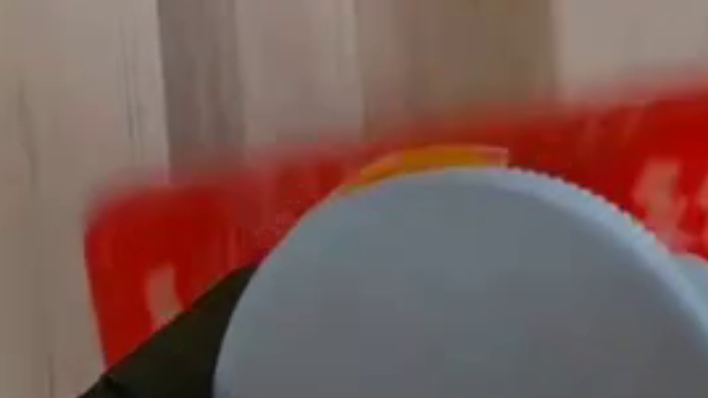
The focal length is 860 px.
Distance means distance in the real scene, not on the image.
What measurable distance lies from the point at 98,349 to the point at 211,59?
70 millimetres

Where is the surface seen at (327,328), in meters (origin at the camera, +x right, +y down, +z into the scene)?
(-0.002, 0.010, 0.069)

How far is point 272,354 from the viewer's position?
0.230 feet

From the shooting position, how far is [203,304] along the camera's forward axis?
94 mm

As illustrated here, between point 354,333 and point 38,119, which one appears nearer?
point 354,333

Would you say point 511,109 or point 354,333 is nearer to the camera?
point 354,333

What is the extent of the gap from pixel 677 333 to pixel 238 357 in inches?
1.35

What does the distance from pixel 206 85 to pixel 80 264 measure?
0.162 feet

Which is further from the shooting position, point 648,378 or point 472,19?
point 472,19

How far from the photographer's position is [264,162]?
0.617ft

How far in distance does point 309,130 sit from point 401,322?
0.124 metres

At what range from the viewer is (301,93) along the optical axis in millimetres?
188

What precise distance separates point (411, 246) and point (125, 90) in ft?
0.445

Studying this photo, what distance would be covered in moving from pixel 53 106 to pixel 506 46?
0.101 metres

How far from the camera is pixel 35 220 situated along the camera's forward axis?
0.191 meters

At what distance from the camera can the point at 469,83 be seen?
7.40 inches

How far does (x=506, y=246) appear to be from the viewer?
6.7 centimetres

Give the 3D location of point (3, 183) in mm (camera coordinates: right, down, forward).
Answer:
(-79, -4, 190)

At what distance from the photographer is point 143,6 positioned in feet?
0.614

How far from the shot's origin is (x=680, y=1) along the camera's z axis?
186 millimetres

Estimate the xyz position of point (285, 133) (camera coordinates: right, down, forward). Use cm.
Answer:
(-1.5, -1.5, 18.9)
